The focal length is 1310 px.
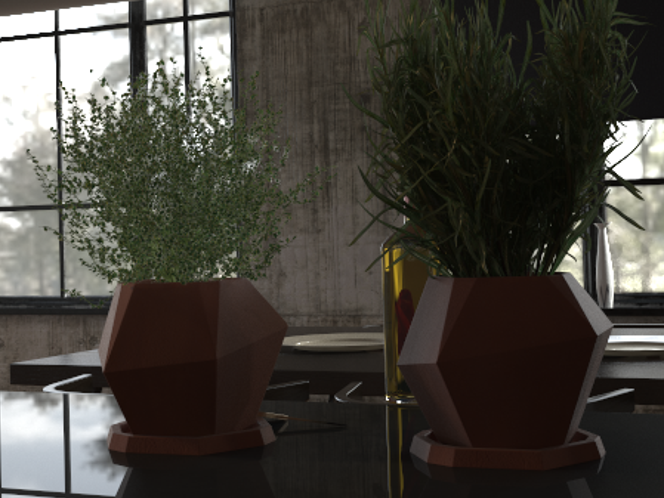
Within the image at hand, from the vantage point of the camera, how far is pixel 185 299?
0.91 m

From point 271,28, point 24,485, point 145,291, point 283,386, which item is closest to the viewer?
point 24,485

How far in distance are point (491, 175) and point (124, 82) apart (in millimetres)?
6870

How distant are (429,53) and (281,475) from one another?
279 mm

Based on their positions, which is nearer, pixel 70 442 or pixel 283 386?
pixel 70 442

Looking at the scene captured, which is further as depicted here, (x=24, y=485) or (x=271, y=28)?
(x=271, y=28)

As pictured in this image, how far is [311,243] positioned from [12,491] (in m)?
6.17

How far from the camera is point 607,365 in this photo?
3.80 meters

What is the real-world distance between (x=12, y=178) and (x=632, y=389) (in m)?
5.29

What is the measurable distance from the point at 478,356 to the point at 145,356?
9.2 inches

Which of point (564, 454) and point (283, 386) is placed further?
point (283, 386)

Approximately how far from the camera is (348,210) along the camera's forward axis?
6.87 meters

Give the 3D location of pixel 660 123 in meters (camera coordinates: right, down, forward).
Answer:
(1.56, -0.60, 6.32)

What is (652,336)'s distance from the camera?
446cm

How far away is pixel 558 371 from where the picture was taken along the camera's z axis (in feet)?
2.74

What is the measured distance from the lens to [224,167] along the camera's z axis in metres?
0.98

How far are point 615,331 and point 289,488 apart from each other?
4.32m

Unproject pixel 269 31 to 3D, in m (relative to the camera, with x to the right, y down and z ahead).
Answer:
(-0.34, -1.17, 7.02)

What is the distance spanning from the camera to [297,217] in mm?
6984

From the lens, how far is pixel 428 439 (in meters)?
0.88

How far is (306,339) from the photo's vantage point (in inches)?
188

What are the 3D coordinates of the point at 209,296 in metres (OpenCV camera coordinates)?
(-0.09, 0.03, 0.92)

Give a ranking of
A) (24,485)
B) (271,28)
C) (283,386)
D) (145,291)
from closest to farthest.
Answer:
(24,485) → (145,291) → (283,386) → (271,28)
